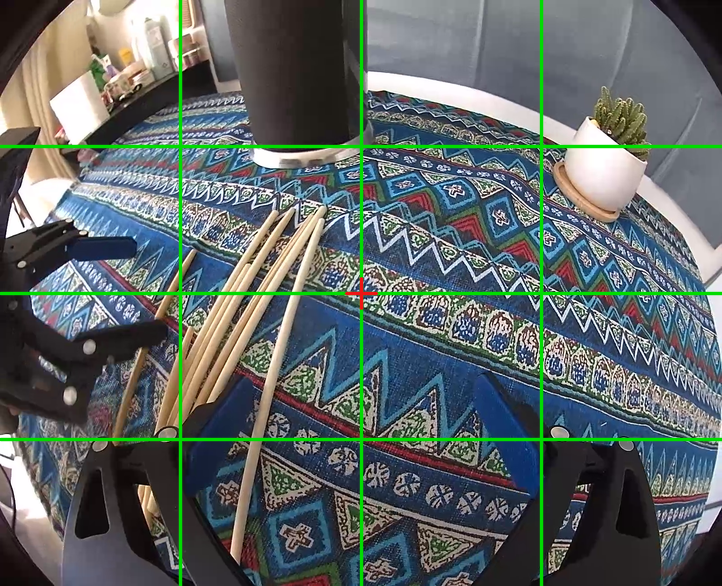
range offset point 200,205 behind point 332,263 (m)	0.033
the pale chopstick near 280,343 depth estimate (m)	0.125
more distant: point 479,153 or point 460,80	point 460,80
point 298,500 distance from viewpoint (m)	0.091
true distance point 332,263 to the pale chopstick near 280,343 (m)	0.051
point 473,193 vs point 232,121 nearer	point 473,193
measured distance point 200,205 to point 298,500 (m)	0.207
